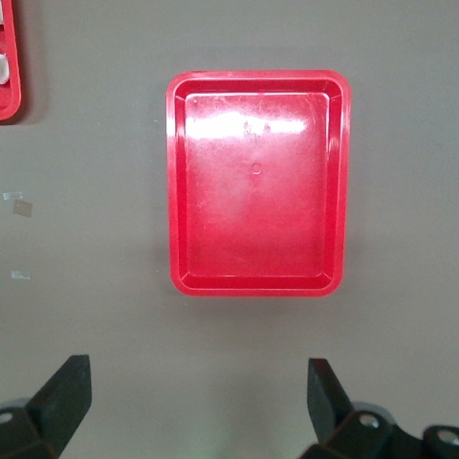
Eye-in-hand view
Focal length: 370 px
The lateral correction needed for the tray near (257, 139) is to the right.
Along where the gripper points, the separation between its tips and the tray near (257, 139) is 416 mm.
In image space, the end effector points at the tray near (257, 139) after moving up.
